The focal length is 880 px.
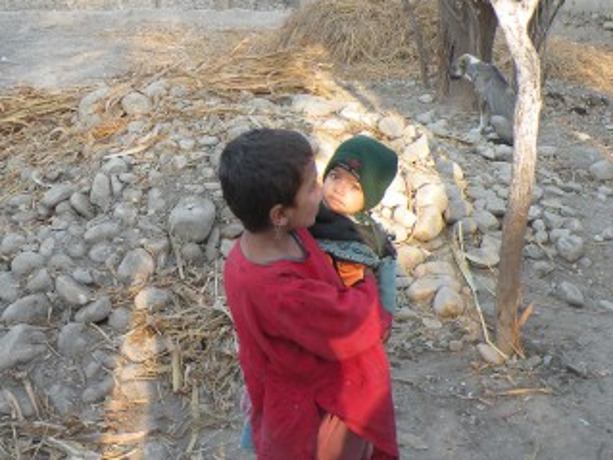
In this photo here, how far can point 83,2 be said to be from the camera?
1541 cm

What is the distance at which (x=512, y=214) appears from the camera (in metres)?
3.41

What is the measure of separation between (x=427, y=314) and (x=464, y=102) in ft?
9.19

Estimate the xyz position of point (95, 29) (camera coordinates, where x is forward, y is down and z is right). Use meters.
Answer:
(10.49, -2.45, -2.59)

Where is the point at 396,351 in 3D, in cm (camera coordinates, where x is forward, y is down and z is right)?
(377, 50, 37)

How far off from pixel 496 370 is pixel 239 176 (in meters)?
1.93

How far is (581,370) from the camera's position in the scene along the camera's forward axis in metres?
3.58

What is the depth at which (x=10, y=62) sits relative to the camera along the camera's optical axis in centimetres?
933

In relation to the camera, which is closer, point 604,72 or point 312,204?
point 312,204

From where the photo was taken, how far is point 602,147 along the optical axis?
238 inches

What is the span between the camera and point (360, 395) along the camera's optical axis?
225 cm

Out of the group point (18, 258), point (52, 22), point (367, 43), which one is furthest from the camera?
point (52, 22)

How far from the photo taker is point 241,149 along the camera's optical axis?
2.06 m

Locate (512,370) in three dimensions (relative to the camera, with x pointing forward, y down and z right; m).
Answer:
(3.60, 0.54, 0.79)

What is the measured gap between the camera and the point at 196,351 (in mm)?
3738

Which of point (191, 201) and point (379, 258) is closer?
point (379, 258)

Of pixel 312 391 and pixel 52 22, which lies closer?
pixel 312 391

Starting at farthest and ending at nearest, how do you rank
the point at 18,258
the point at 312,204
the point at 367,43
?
the point at 367,43
the point at 18,258
the point at 312,204

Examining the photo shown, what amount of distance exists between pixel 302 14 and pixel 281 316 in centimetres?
710

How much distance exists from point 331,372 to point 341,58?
606 centimetres

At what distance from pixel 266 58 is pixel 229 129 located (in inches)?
52.0

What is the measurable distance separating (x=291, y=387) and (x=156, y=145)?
276cm

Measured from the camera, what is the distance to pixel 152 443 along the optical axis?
11.0 ft
